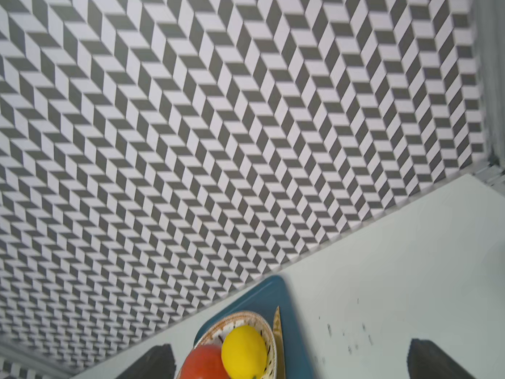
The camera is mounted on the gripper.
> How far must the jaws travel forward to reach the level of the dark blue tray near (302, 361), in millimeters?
155 millimeters from the fingertips.
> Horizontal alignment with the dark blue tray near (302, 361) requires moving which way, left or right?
From what I can see, right.
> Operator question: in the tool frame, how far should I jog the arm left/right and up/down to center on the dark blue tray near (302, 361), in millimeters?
It's 55 millimeters to the right and 248 millimeters down.
